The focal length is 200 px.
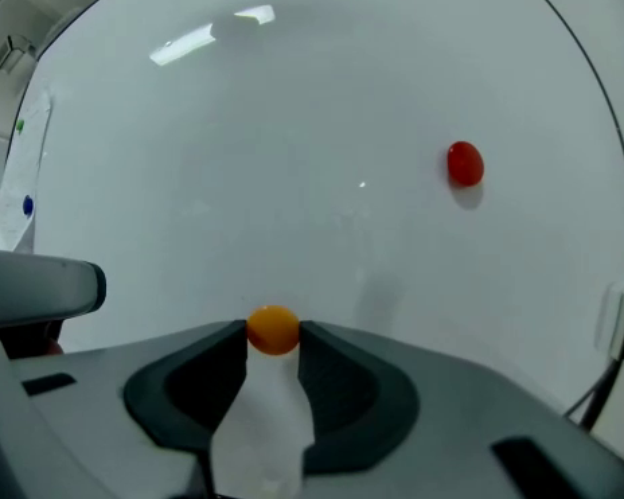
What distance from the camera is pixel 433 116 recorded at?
0.118m

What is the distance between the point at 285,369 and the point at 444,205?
0.491 feet

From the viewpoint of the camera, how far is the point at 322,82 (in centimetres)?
11.5

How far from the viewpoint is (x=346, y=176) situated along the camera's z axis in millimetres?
121

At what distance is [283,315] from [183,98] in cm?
17.4

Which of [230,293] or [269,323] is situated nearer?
[269,323]

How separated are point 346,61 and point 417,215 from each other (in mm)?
119

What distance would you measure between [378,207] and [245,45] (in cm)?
16.3

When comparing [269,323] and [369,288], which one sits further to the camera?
[369,288]

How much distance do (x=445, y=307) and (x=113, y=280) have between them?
0.846 ft

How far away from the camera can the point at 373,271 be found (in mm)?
126

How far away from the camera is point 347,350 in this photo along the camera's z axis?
7.7cm

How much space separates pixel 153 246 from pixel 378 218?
0.519 ft

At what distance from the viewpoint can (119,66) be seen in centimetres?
10.3

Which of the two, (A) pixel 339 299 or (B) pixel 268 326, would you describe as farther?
(A) pixel 339 299

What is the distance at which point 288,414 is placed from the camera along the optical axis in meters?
0.134

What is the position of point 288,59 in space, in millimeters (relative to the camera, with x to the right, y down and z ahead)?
(-11, -138, 112)

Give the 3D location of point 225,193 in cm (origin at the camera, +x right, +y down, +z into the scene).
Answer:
(-5.6, -3.7, 12.0)

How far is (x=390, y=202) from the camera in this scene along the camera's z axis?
0.123 meters

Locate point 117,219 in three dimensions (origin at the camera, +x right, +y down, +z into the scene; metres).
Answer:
(-0.159, -0.021, 0.120)

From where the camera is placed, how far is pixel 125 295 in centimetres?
12.6
